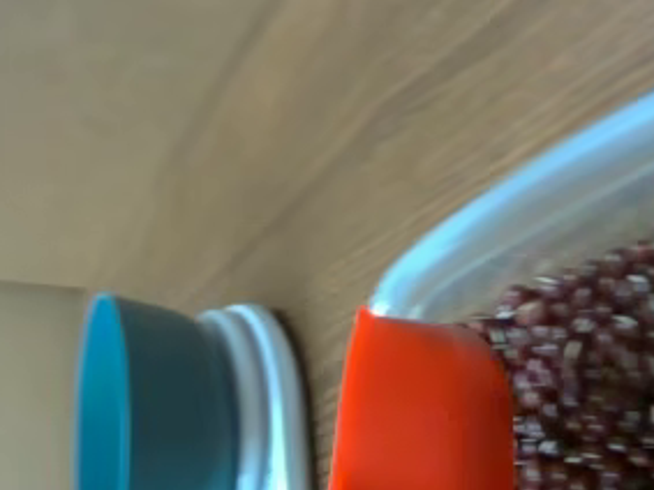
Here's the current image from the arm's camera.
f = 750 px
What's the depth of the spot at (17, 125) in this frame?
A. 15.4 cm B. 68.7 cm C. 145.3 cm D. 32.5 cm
B.
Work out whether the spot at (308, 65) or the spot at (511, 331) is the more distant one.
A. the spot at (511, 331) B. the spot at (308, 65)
B.
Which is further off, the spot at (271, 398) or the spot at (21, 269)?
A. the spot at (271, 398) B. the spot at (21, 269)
B.
